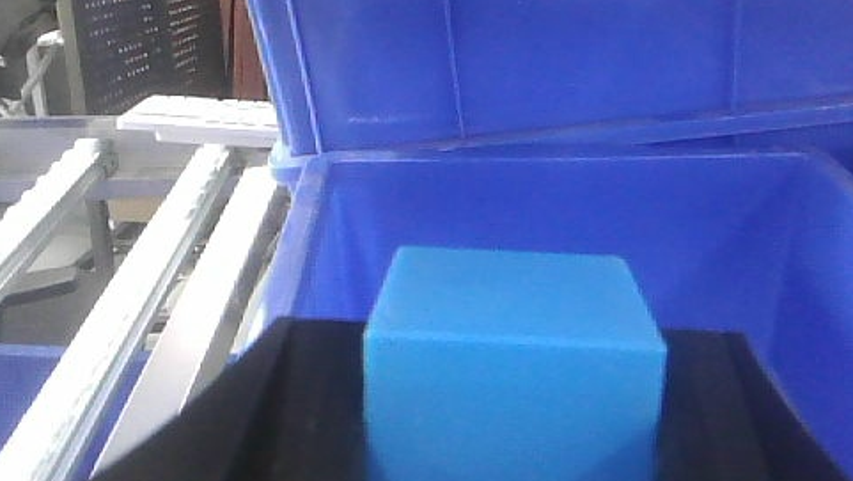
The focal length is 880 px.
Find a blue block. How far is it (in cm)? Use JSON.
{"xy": [516, 362], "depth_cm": 10.1}
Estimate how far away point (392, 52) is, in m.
0.578
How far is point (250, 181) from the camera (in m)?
0.878
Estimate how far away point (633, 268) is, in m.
0.614
